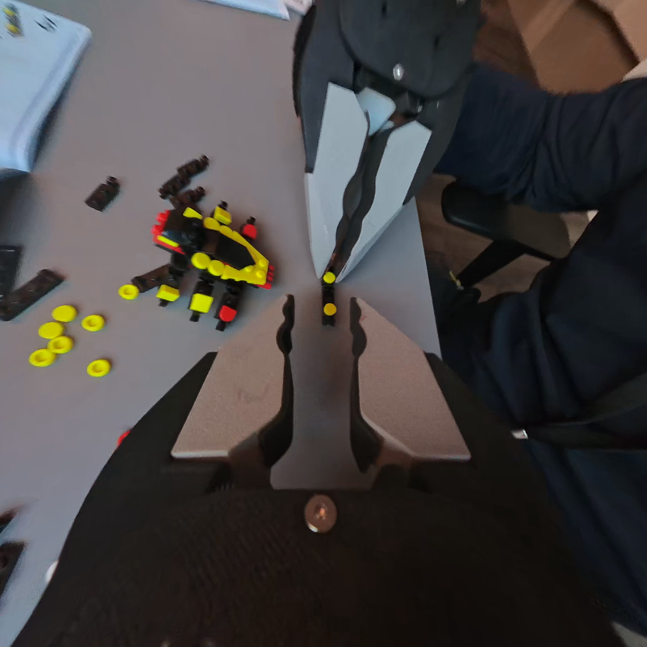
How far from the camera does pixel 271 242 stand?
0.621 feet

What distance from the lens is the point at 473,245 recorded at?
55.68 inches

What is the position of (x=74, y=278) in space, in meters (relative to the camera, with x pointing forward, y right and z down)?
(0.142, -0.130, -0.024)

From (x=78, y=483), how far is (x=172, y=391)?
0.294 ft

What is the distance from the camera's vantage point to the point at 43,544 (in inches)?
4.30

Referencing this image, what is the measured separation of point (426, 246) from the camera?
51.01 inches

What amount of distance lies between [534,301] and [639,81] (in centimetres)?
22.1

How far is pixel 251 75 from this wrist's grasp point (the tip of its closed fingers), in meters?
0.22

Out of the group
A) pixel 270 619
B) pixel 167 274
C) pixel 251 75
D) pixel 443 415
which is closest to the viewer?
pixel 270 619

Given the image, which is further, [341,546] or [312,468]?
[312,468]

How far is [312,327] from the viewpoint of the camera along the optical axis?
18.0cm

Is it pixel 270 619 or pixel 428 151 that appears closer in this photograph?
pixel 270 619

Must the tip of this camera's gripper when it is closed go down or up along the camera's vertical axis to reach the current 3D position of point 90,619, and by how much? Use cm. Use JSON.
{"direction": "down", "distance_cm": 5.7}

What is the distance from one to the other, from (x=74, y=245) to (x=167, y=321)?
0.209ft

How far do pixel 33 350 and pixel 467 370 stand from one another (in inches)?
13.58

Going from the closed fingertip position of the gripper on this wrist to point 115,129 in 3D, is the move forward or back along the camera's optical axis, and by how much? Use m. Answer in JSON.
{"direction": "forward", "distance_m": 0.024}

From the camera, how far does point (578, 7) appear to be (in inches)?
114.42

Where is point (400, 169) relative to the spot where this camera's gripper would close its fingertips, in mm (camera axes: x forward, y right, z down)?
(8, 46, -76)

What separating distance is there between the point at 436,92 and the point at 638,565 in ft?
1.03

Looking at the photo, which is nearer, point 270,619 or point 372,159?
point 270,619

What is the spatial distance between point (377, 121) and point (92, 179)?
0.17 m

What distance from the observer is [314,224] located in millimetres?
167

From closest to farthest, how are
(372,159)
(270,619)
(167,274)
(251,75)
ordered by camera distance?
1. (270,619)
2. (167,274)
3. (372,159)
4. (251,75)

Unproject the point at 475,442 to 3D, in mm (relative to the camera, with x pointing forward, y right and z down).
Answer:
(66, 37, 29)

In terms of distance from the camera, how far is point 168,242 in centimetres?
13.2

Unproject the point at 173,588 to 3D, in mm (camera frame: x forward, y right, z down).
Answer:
(41, -23, 40)

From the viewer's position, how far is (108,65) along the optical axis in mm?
189
